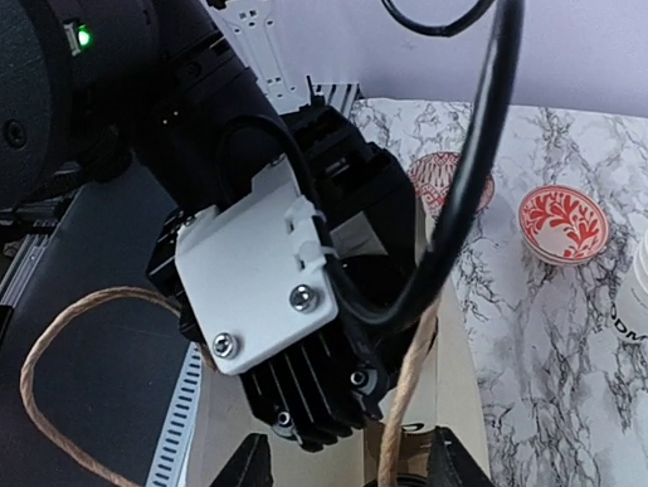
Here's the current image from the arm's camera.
Tell me whether the surface at (188, 190) is closer to the camera than the surface at (33, 278).

yes

Does the camera see the surface at (201, 110) from a shorter distance than the surface at (8, 166)?

no

From where this photo was taken, how far away is the surface at (501, 311) in centimeters? Reply in plain English.

Estimated at 46.7 cm.

Report the depth value at the surface at (266, 200). (Unit: centimeters) Reply in plain English.

13.8 cm or so.

please estimate depth for the surface at (258, 383)
(Unit: centimeters) Reply in plain English.

Roughly 11.1 cm.

In three-dimensional space, how far apart are the surface at (258, 383) and the surface at (501, 311) in centimeters? Reply in plain English.

Roughly 42.2 cm in a straight line.

